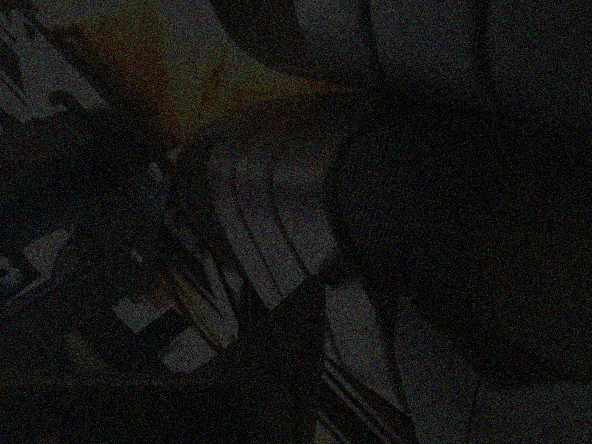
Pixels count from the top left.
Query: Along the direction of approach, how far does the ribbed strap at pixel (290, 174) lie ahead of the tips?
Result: 1.0 centimetres forward.
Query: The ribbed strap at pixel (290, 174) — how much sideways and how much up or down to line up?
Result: Go 2.0 centimetres left and 3.1 centimetres up.
